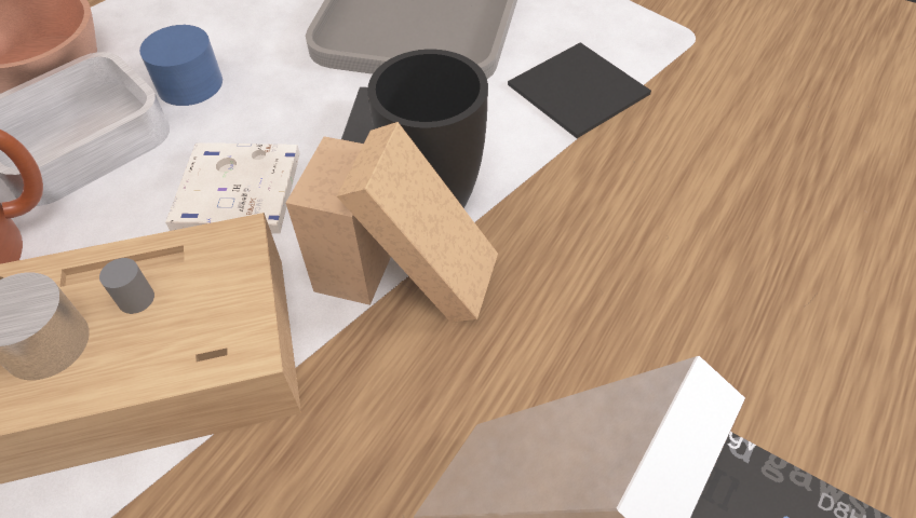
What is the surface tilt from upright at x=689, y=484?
62 degrees

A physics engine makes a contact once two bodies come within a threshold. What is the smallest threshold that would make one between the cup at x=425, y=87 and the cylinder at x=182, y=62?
159 mm

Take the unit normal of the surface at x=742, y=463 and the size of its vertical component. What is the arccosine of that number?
0 degrees

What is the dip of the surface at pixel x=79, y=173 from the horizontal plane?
90 degrees

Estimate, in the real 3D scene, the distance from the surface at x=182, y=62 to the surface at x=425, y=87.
182 mm

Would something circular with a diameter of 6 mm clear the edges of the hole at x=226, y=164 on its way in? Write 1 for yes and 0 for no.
1

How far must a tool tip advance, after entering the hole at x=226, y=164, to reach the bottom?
6 mm

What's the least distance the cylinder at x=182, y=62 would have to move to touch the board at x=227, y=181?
50 mm

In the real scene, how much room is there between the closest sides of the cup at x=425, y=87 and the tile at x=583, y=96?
81 mm

